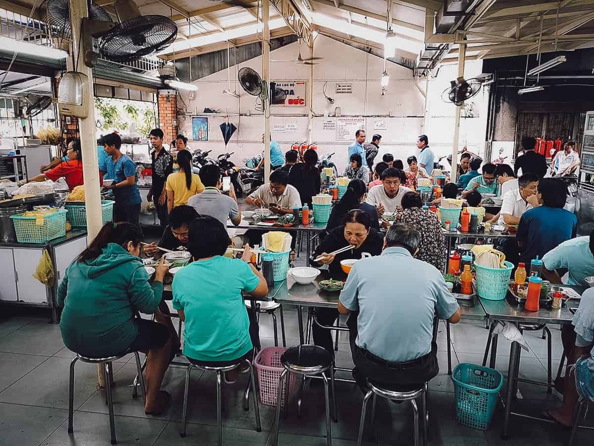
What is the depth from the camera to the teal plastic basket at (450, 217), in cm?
498.4
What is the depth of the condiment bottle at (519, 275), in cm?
285.9
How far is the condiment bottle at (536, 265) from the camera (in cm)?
291.8
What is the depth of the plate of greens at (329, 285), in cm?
296.7
